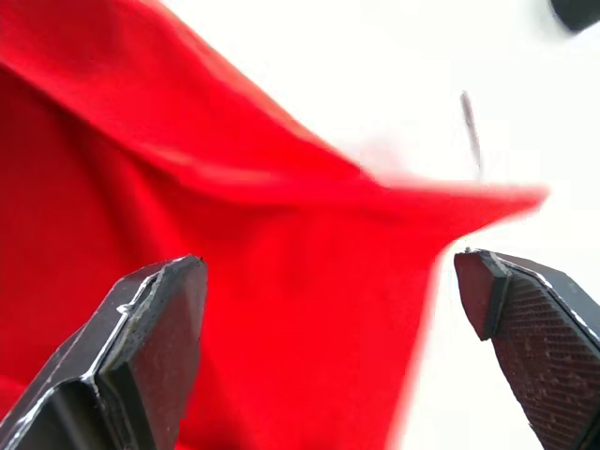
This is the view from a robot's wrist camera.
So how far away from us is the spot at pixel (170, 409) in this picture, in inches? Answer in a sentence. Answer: The spot at pixel (170, 409) lies at roughly 2.7 in from the camera.
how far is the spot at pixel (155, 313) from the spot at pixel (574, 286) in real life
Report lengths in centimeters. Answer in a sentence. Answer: The Euclidean distance from the spot at pixel (574, 286) to the spot at pixel (155, 313) measures 7.9 cm.
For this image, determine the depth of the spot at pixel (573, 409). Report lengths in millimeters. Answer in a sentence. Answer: The range from the camera to the spot at pixel (573, 409) is 62 mm.
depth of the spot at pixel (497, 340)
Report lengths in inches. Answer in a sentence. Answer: The spot at pixel (497, 340) appears at a camera distance of 3.4 in.
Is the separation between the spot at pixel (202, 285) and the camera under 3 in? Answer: no
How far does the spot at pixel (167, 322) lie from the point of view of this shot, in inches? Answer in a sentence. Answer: The depth of the spot at pixel (167, 322) is 2.7 in.
